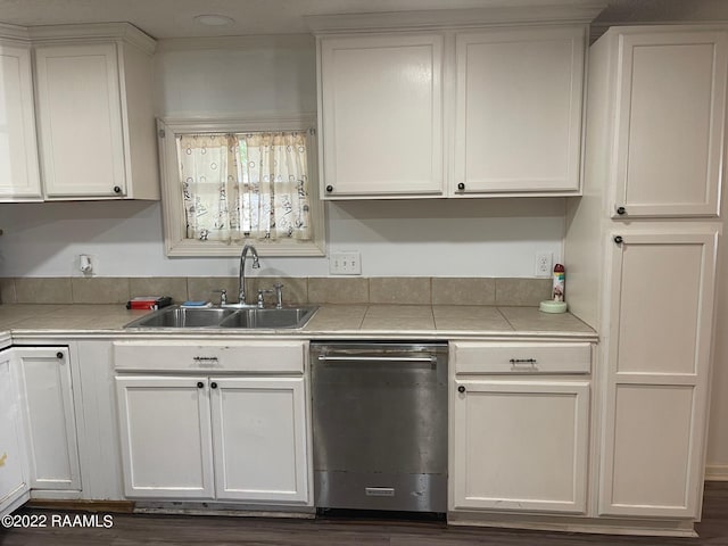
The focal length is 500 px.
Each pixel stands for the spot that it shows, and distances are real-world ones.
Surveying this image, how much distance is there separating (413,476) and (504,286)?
40.2 inches

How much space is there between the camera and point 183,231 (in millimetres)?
2662

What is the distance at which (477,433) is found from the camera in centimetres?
208

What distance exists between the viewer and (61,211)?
269cm

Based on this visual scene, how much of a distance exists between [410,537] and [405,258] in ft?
4.18

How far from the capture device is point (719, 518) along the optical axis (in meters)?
2.22

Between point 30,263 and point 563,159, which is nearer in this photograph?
point 563,159

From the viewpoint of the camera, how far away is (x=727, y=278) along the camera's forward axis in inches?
93.8

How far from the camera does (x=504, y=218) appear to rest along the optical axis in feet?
8.22

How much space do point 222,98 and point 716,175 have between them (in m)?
2.19

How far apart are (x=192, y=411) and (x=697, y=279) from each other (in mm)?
2086

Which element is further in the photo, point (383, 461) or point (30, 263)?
point (30, 263)

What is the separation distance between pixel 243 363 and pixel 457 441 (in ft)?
3.11

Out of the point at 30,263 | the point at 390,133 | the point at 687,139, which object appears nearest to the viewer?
the point at 687,139

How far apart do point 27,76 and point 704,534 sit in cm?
356

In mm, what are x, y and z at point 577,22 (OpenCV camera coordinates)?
(883, -1038, 2084)

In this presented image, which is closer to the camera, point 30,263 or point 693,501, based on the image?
point 693,501

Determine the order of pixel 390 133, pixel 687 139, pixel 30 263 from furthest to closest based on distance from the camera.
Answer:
pixel 30 263 > pixel 390 133 > pixel 687 139

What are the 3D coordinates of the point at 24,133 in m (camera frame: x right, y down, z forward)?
(-1.56, -0.64, 2.31)

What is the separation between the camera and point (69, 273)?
272cm

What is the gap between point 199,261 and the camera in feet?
8.76

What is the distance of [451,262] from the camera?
256 cm

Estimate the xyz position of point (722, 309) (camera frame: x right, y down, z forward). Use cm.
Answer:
(172, 18, 241)
